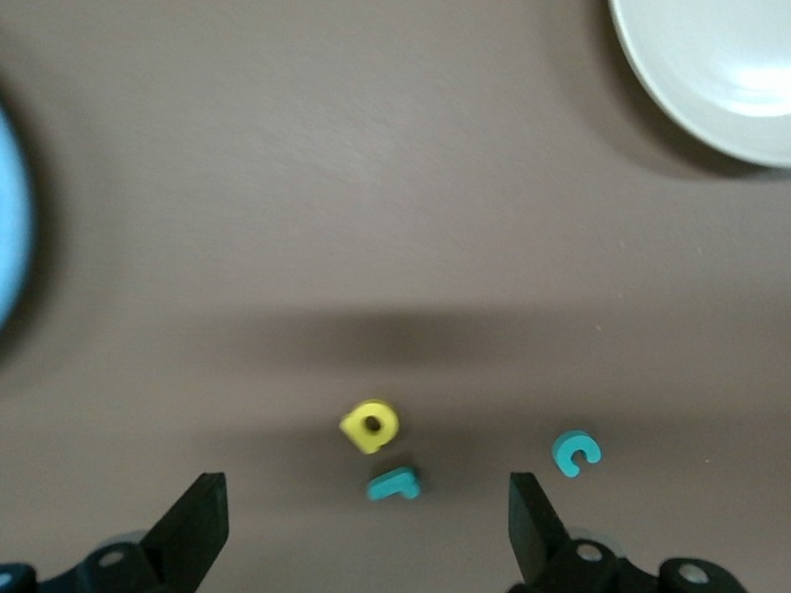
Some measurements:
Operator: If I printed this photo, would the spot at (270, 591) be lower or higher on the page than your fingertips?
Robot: lower
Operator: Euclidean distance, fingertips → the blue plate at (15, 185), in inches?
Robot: ~7.9 inches
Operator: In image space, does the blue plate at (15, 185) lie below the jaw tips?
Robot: no
